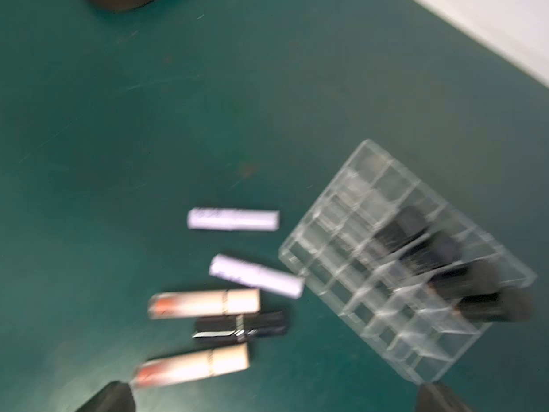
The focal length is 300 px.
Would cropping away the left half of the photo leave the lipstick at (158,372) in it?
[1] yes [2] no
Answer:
[2]
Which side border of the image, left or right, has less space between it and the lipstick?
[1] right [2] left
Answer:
[2]
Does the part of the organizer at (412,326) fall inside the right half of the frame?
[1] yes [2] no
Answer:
[1]
